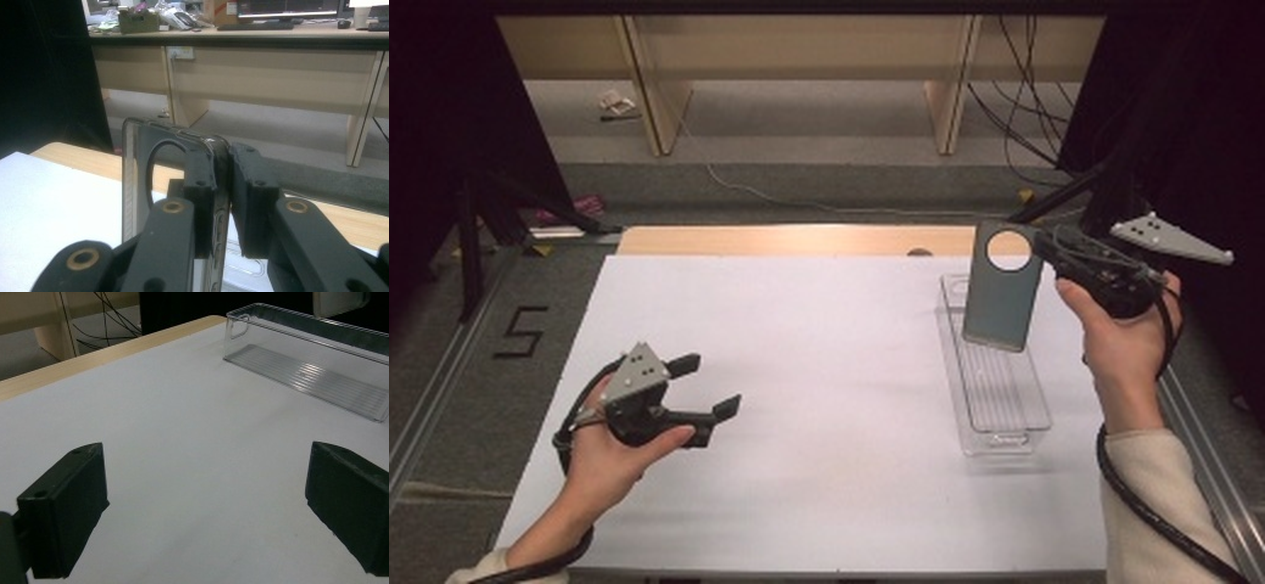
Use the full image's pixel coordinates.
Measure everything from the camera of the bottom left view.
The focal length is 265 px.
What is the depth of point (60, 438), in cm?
28.7
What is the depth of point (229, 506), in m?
0.231
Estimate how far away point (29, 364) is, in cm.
180.4
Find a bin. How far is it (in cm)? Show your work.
Pixel: (331, 355)
Edges: (314, 395), (332, 321)
Size in the image = sqrt((332 - 314)**2 + (395 - 321)**2) = 76 px
True size ~ 11.0 cm
Distance = focal length * true size / size in the image = 265 * 11.0 / 76 = 38.4 cm
